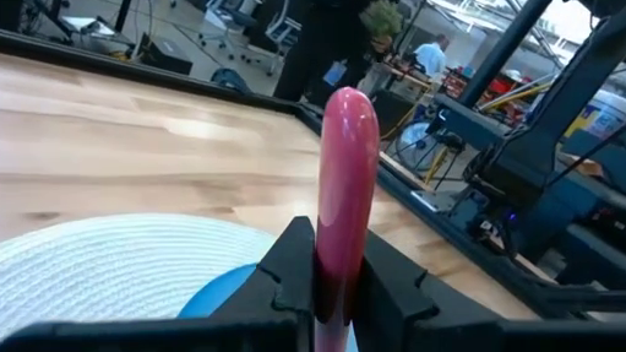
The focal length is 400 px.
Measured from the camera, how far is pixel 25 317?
0.609ft

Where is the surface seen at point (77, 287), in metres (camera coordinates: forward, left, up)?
(0.214, 0.130, -0.062)

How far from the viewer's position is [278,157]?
1.750ft

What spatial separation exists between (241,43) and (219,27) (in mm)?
360

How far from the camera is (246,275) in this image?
179 millimetres

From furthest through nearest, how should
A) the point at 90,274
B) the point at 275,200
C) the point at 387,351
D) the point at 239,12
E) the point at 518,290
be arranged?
the point at 239,12, the point at 518,290, the point at 275,200, the point at 90,274, the point at 387,351

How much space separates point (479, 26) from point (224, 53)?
3143 millimetres

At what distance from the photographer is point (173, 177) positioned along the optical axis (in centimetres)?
36.5

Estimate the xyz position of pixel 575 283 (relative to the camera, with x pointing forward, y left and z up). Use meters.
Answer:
(0.763, -0.493, -0.203)

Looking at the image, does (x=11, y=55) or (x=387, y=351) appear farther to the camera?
(x=11, y=55)

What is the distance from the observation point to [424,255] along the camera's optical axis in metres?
0.487

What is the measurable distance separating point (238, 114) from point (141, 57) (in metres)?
3.152

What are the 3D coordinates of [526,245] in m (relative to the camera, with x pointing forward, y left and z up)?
(0.834, -0.440, -0.144)

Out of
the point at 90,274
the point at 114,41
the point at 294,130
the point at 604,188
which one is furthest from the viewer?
the point at 114,41

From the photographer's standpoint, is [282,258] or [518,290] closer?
[282,258]

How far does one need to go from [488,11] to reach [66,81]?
515.8 cm

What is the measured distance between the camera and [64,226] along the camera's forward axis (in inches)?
9.69

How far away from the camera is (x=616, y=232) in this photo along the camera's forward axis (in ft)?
2.492

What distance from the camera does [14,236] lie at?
224 mm

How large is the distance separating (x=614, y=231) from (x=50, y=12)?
349.2cm

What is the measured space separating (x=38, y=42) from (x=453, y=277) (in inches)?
21.69

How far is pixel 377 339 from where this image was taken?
0.074m
